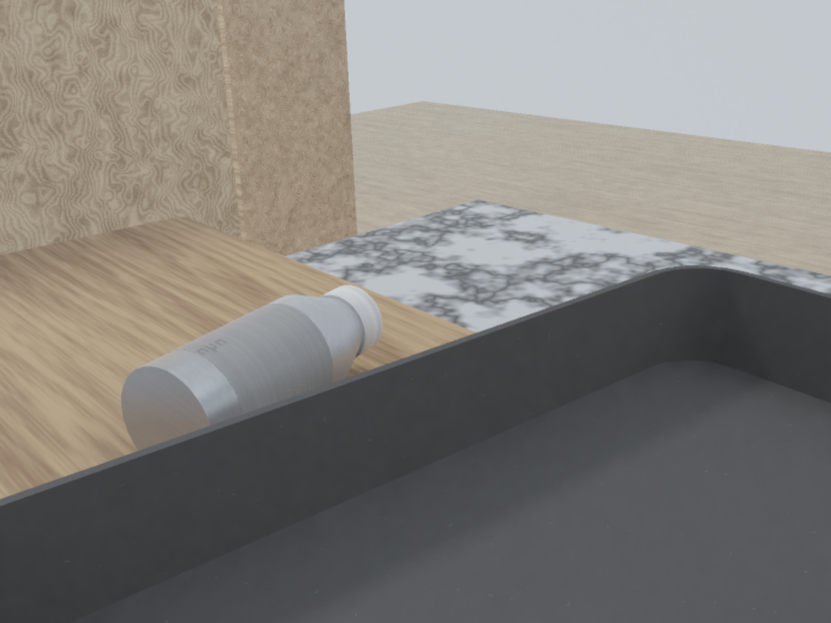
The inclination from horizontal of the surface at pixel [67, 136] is 90 degrees.
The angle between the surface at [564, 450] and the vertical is 90 degrees.
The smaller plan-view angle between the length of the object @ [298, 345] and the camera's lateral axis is 58 degrees.
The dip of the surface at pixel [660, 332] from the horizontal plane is 90 degrees.
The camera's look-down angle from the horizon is 21 degrees.
